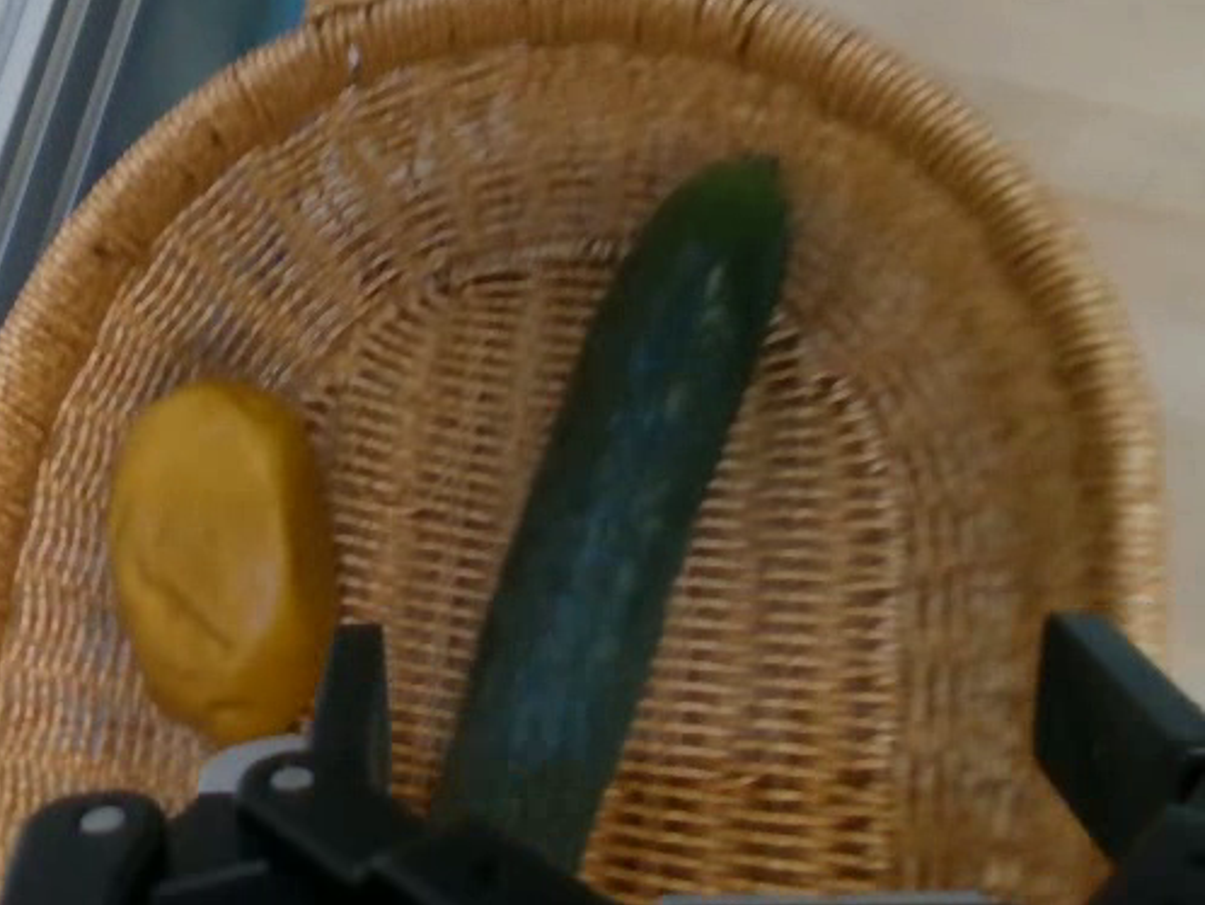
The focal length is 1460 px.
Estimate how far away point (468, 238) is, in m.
0.401
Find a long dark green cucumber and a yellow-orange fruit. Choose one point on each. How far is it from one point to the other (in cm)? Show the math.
Long dark green cucumber: pixel (625, 487), depth ~ 33.5 cm
Yellow-orange fruit: pixel (218, 560), depth ~ 34.7 cm
Gap in the image plane ~ 9.7 cm
Depth gap = 34.7 - 33.5 = 1.2 cm
Straight-line distance = sqrt(gap in the image plane**2 + depth gap**2) = sqrt(9.7**2 + 1.2**2) = 9.8 cm
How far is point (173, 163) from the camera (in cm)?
37.2
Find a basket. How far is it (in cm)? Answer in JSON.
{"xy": [385, 267], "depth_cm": 40.6}
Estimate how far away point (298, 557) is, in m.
0.352
